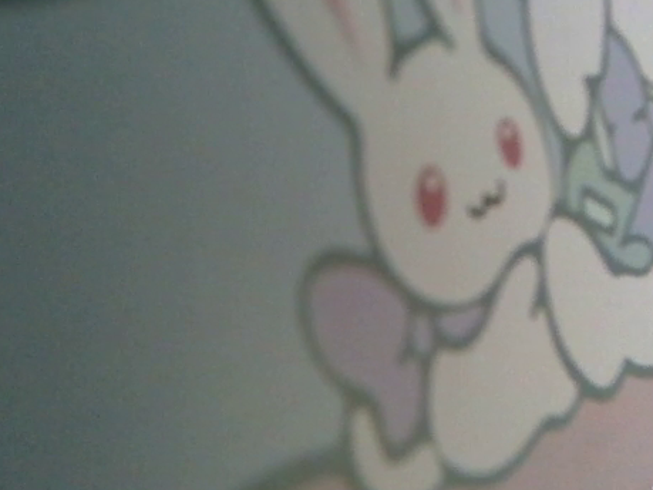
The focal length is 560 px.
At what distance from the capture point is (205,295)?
3.4cm

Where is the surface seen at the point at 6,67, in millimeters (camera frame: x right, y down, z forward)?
(-17, -9, 30)

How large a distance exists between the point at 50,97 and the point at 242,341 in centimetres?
1.8

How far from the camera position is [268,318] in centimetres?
3.6

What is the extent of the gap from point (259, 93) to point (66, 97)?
0.037 feet

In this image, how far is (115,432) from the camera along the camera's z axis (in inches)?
1.23

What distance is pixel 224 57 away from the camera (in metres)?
0.035

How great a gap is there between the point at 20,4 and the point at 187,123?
0.034 feet

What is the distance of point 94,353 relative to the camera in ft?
0.101

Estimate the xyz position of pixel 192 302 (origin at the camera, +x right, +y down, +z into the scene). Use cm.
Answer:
(-0.8, 0.3, 3.4)

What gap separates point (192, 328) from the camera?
0.034 metres

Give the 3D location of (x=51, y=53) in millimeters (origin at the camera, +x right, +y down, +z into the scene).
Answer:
(-15, -10, 31)

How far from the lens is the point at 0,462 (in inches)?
1.13

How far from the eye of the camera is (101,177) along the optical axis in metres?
0.032

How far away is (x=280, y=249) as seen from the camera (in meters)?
0.036
